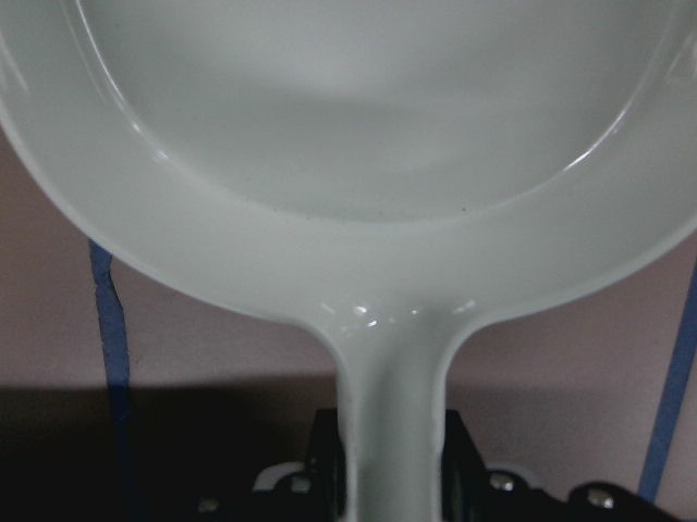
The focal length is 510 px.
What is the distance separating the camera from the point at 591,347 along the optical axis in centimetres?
21.4

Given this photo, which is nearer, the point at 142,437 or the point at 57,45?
the point at 57,45

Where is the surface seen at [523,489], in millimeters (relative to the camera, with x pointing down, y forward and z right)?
(51, 111, 38)

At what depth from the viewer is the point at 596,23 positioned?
0.530 feet

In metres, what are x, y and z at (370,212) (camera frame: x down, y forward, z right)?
(-0.018, 0.183, 0.007)

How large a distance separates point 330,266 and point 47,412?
0.491 ft

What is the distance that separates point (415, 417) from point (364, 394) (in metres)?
0.01

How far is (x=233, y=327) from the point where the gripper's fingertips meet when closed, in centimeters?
8.2

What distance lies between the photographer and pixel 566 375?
218 mm

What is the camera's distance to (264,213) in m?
0.18

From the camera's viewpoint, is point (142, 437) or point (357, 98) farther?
point (142, 437)

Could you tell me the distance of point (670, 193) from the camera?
146 millimetres

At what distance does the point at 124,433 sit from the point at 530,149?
20.3 centimetres

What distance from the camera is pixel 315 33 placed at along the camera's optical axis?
0.16 m

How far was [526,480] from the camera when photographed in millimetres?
116

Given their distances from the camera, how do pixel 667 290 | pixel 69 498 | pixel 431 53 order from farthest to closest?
pixel 69 498
pixel 667 290
pixel 431 53

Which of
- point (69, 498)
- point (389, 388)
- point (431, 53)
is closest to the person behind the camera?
point (389, 388)

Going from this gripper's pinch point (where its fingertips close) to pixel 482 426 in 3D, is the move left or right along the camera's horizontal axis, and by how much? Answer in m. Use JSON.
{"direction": "right", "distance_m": 0.047}

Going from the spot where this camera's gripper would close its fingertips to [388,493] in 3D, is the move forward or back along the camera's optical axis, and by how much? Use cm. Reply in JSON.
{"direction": "back", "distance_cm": 2.9}

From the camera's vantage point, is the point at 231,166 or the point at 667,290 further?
the point at 667,290

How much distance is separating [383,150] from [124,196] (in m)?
0.09

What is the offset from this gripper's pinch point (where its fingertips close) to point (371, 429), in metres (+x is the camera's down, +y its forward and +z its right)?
(-0.013, -0.026, -0.006)

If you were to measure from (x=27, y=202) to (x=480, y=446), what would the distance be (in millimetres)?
212

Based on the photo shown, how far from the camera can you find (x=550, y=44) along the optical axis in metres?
0.16

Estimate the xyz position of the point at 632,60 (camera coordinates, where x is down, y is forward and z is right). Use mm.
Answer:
(-67, 169, 94)

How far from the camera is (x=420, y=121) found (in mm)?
172
